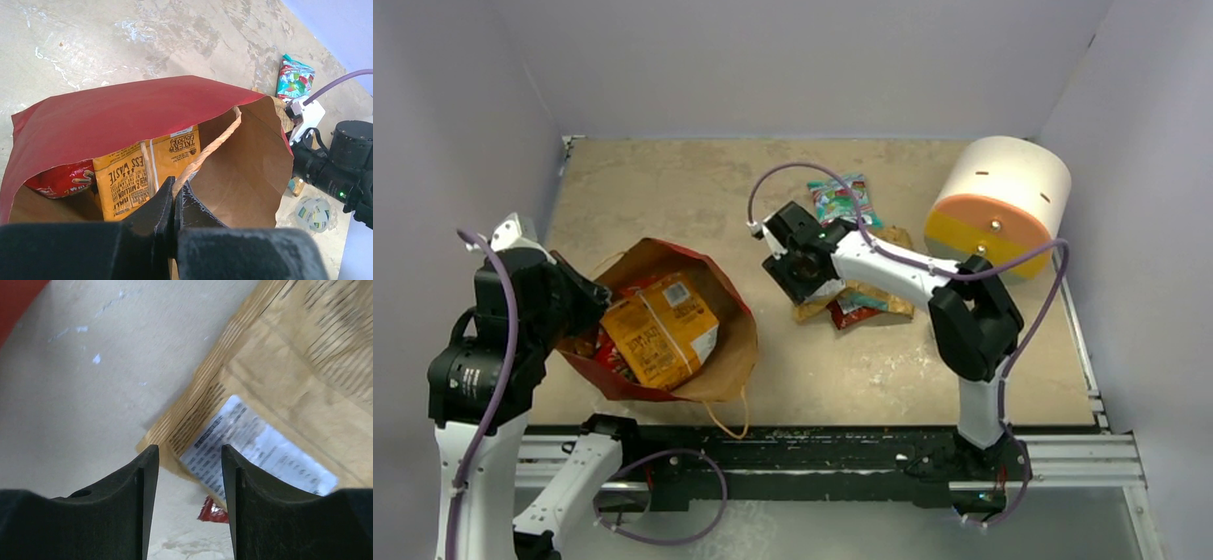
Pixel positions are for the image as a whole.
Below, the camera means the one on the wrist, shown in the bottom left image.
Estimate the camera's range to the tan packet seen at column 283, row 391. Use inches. 5.8 in
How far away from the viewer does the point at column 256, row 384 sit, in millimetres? 147 mm
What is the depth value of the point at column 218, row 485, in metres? 0.154 m
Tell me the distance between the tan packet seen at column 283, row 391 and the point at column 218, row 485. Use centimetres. 7.4 cm
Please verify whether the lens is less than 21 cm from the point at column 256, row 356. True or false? true
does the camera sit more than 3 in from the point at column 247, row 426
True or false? true
